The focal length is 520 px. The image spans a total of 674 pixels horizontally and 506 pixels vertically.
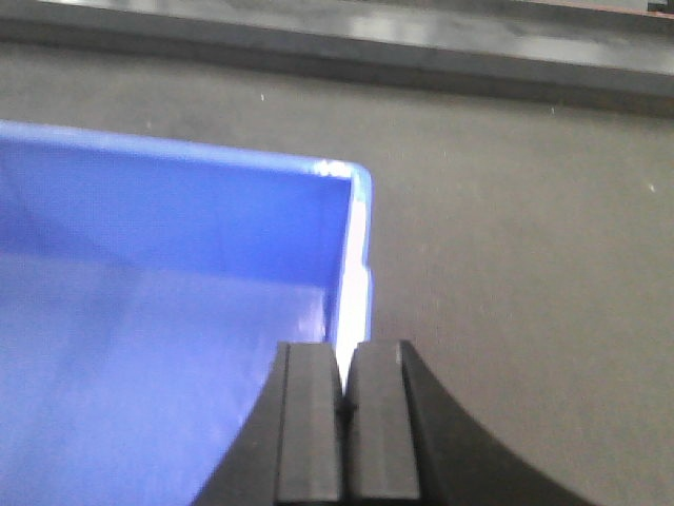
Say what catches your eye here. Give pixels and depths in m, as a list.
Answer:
- dark rail (316, 53): 0.849 m

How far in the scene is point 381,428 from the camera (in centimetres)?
8.8

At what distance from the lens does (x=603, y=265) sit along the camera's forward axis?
645 millimetres

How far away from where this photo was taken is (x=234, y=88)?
2.750ft

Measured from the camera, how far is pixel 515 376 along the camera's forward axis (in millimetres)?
529

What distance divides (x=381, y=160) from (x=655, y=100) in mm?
471

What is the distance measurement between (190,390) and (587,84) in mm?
749

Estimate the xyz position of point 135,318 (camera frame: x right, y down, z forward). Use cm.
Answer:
(-20.0, 8.1, 52.0)

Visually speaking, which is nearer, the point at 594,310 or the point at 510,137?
the point at 594,310

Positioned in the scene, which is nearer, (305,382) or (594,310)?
(305,382)

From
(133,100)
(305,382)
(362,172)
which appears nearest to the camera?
(305,382)

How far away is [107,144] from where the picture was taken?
44.1 cm

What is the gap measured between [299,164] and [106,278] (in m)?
0.256

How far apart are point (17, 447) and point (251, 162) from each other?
30.6cm

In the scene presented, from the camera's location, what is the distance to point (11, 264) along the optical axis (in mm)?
548

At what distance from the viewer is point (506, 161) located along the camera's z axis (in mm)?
766

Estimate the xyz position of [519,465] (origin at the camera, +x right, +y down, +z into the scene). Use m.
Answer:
(0.026, 0.032, 0.073)

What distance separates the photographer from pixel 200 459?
1.432ft
